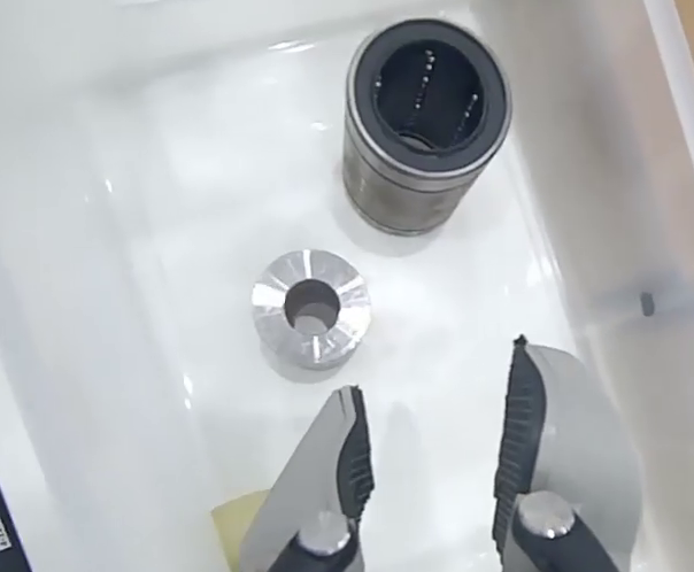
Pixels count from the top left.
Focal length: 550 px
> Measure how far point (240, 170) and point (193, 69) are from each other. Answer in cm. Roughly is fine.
4 centimeters
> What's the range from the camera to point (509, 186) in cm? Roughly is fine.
25 centimeters
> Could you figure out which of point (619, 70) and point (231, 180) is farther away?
point (231, 180)
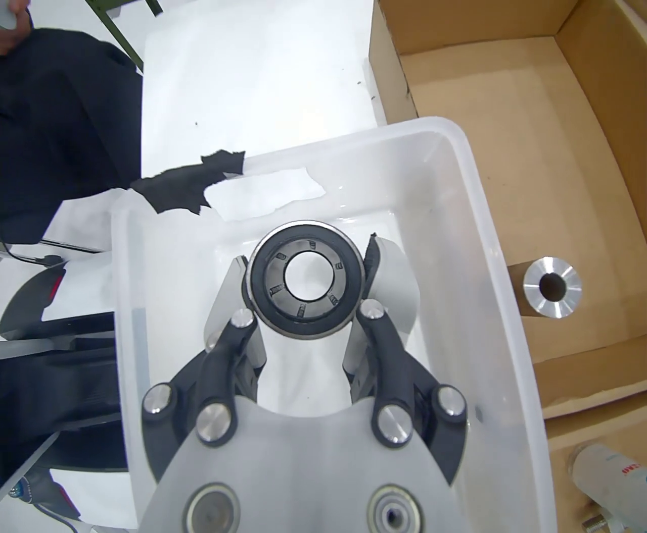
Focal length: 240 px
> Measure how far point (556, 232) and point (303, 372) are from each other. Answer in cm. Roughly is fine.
24 centimeters
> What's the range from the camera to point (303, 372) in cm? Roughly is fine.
20 centimeters
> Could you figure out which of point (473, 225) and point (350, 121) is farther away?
point (350, 121)
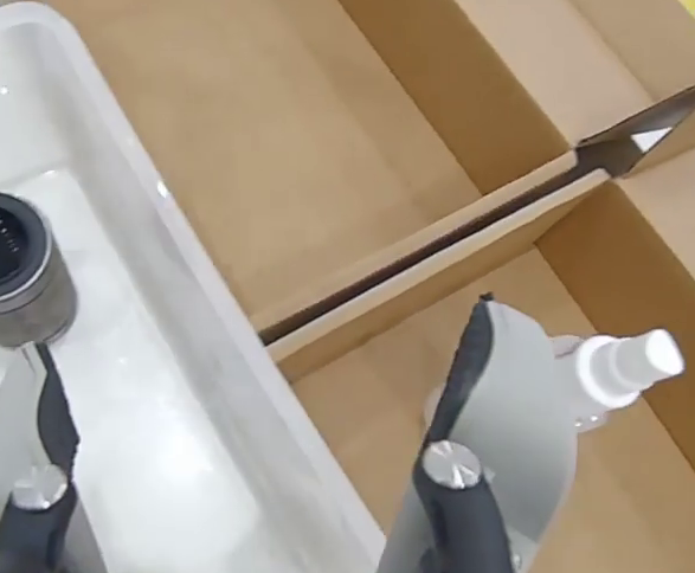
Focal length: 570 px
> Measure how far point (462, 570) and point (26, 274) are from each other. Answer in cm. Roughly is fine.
20 centimeters
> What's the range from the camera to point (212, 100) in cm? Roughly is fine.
34 centimeters
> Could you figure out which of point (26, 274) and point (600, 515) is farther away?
point (600, 515)
